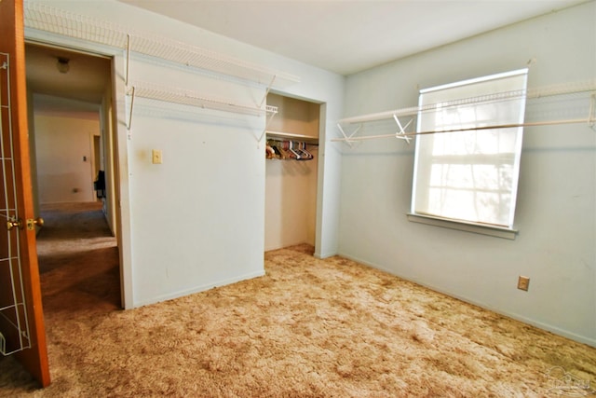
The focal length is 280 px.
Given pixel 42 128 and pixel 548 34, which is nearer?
pixel 548 34

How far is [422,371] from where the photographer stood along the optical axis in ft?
5.49

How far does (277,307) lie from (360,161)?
6.54 ft

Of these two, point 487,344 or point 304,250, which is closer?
point 487,344

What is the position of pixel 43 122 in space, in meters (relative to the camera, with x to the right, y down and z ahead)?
(-6.27, -1.88, 6.94)

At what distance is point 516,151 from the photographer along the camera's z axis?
2.24 m

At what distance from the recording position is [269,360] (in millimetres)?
1729

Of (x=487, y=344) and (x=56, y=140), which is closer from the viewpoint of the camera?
(x=487, y=344)

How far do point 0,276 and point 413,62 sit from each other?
3.69 m

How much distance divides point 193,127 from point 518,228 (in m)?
2.83

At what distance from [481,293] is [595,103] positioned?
1.63 metres

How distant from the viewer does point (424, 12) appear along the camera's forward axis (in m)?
2.11

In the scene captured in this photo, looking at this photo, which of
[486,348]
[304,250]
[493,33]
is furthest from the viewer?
[304,250]

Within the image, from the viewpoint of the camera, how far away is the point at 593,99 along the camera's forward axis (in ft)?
6.19

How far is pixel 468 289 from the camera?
2.57 m

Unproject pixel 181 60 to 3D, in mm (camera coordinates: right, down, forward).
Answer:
(-963, -1143, 2322)

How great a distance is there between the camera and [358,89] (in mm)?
3463

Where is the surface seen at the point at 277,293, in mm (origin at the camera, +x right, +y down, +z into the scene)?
(-188, 885, 2652)

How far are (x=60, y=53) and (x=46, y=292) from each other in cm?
218

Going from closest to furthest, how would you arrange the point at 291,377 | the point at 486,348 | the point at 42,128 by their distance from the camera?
the point at 291,377 < the point at 486,348 < the point at 42,128

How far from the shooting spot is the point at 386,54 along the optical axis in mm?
2900

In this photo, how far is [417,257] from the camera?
2.95m

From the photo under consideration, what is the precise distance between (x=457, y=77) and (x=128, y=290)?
3.40m
